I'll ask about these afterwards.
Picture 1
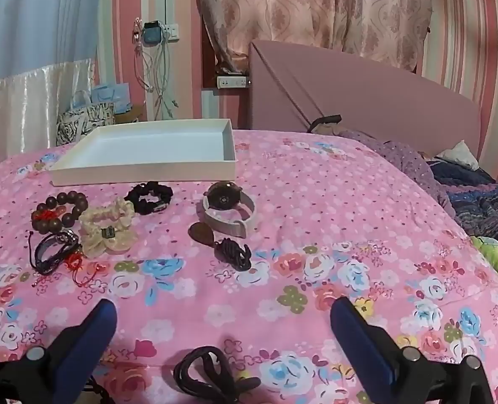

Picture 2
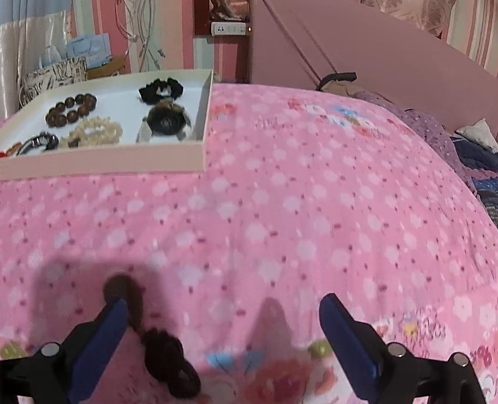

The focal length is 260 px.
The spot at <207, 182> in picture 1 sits 400 mm from the camera.
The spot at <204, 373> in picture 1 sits 157 mm from the camera.
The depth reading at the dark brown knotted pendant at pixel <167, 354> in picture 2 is 110 mm.
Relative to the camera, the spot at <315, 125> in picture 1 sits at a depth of 1256 mm.
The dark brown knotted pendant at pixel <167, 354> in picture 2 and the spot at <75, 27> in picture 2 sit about 1309 mm from each other.
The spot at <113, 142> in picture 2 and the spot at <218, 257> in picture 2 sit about 173 mm from each other.
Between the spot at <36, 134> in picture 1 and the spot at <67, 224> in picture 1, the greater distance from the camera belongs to the spot at <36, 134> in picture 1.
